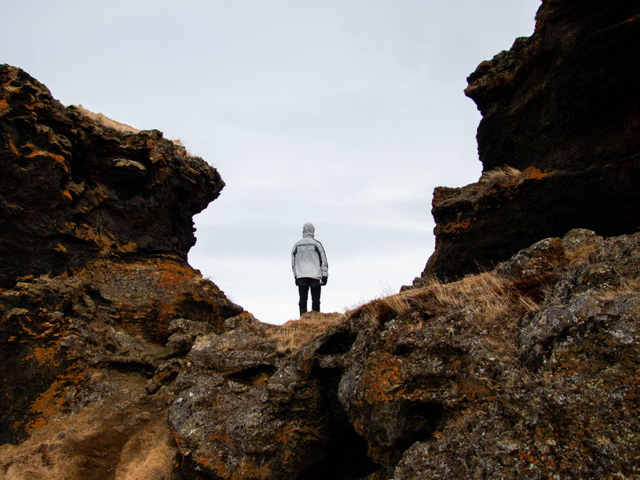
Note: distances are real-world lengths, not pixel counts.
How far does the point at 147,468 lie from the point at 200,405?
4.53 feet

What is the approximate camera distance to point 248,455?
711 cm

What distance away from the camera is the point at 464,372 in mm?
5298

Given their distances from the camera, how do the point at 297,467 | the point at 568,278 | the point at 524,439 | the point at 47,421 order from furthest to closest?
1. the point at 47,421
2. the point at 297,467
3. the point at 568,278
4. the point at 524,439

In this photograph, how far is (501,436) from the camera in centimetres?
439

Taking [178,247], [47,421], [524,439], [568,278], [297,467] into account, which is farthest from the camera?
[178,247]

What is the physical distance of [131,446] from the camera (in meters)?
8.45

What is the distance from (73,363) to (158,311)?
2.68m

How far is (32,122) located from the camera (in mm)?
11262

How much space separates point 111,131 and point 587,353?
14.0 metres

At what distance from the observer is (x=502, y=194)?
30.6ft

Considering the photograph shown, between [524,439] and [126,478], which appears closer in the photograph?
[524,439]

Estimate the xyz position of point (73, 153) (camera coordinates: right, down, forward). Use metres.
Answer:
(-7.31, -2.57, 12.51)

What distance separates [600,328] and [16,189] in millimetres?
12686

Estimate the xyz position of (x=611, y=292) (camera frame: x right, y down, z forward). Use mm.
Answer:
(3310, 593, 4889)

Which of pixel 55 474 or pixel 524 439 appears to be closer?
pixel 524 439

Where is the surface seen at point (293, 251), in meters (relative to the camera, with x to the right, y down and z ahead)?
(-0.85, 0.38, 13.46)

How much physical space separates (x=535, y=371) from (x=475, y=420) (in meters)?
0.85

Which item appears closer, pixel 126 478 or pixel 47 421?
pixel 126 478

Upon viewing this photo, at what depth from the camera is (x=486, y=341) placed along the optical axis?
17.8 ft

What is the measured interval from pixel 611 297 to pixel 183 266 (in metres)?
12.4

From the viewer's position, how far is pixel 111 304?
38.6ft

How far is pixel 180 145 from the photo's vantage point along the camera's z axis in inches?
647
